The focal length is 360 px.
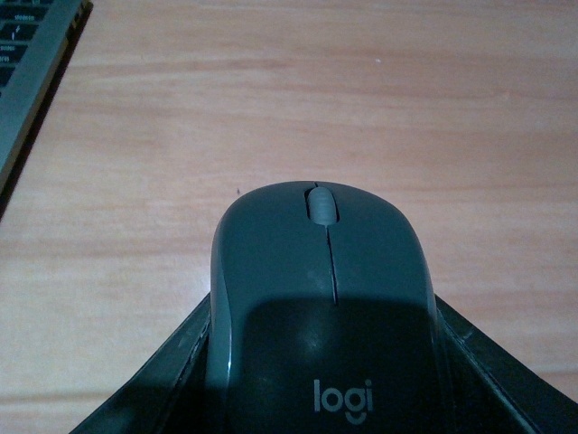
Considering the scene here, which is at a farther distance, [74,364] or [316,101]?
[316,101]

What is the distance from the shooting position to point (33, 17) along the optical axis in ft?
0.597

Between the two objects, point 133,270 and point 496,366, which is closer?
point 496,366

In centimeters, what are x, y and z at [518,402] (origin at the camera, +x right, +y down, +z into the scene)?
(3.9, 3.1, 6.1)

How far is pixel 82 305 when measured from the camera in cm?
11.8

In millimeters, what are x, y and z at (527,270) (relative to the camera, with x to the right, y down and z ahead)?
(94, 19, 141)

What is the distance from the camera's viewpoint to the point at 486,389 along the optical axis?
6.8 cm

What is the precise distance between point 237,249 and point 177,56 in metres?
0.151

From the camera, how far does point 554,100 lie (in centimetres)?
20.1

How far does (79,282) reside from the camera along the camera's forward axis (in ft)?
0.402

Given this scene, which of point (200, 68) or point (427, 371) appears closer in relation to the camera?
point (427, 371)

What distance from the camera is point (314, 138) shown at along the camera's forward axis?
17.0 centimetres

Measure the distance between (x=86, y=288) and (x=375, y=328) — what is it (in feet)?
0.325

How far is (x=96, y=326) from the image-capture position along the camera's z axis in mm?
115

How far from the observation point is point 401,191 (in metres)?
0.157

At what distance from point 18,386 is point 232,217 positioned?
8.1 cm

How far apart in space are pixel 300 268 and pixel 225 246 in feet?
0.068

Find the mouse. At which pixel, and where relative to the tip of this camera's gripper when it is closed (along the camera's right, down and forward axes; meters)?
[321, 298], offset (-0.001, -0.006, -0.025)
